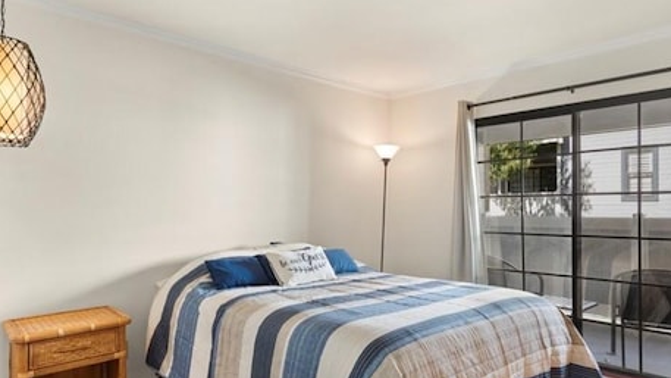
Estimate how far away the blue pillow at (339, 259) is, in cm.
343.0
